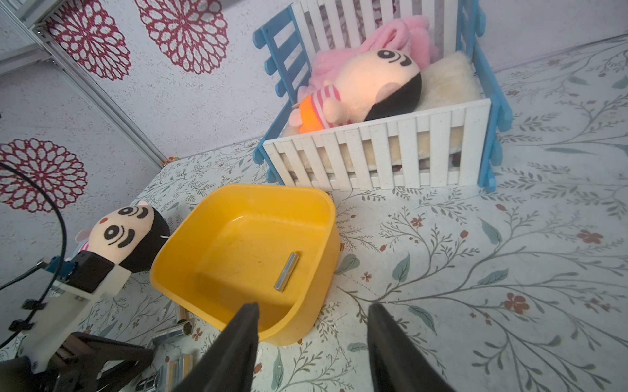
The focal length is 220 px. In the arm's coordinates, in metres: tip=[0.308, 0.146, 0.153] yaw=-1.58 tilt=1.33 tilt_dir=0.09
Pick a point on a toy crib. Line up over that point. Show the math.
Toy crib: pixel (482, 115)
Going straight down, the gripper lands at: (375, 385)
Error right in the image ≈ 0.156 m
Error up in the image ≈ 0.169 m
Image right, in the arm's axes = (cos(yaw), sin(yaw)) = (cos(-1.58), sin(-1.58)) = (-0.009, -1.000)
Image up, in the arm's axes = (-sin(yaw), cos(yaw)) = (1.000, -0.009)
Move = error right × image right + error up × image up = 0.156 × (-0.009, -1.000) + 0.169 × (1.000, -0.009) = (0.168, -0.158) m
Goal = tip + move = (0.308, 0.146) + (0.168, -0.158) = (0.476, -0.012) m
Length of the move = √(0.168² + (-0.158)²) = 0.231 m
Lined up already (within 0.02 m)? 0.231 ≥ 0.02, so no
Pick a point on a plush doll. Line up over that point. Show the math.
Plush doll: pixel (374, 90)
Going straight down, the gripper lands at: (375, 385)
Error right in the image ≈ 0.072 m
Error up in the image ≈ 0.242 m
Image right, in the arm's axes = (cos(yaw), sin(yaw)) = (cos(-1.58), sin(-1.58)) = (-0.009, -1.000)
Image up, in the arm's axes = (-sin(yaw), cos(yaw)) = (1.000, -0.009)
Move = error right × image right + error up × image up = 0.072 × (-0.009, -1.000) + 0.242 × (1.000, -0.009) = (0.241, -0.074) m
Goal = tip + move = (0.308, 0.146) + (0.241, -0.074) = (0.549, 0.072) m
Length of the move = √(0.241² + (-0.074)²) = 0.252 m
Lined up already (within 0.02 m)? 0.252 ≥ 0.02, so no
